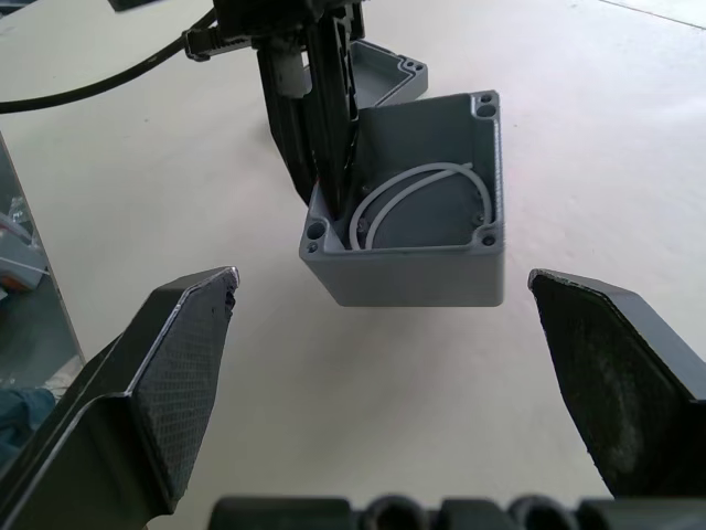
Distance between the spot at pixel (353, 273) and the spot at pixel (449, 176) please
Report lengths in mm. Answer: 56 millimeters
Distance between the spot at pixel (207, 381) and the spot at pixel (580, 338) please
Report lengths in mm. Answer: 73 millimeters
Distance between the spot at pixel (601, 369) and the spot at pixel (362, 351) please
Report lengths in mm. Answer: 119 millimeters
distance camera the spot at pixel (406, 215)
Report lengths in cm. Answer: 16.6 centimeters
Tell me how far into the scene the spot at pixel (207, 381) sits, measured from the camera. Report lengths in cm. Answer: 8.3 centimeters
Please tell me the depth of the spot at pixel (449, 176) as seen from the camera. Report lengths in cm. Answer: 16.4 centimeters
